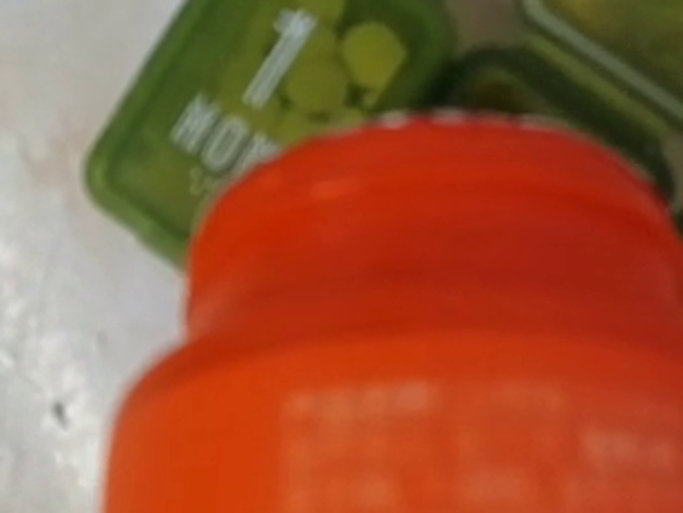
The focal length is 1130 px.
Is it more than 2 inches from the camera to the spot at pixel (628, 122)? yes
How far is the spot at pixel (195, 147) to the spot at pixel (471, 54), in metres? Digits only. 0.032
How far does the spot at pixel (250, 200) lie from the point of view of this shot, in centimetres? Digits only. 8.2
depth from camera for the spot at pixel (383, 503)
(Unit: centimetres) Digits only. 5.9
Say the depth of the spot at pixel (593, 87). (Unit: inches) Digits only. 4.8
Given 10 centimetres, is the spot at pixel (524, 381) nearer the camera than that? yes
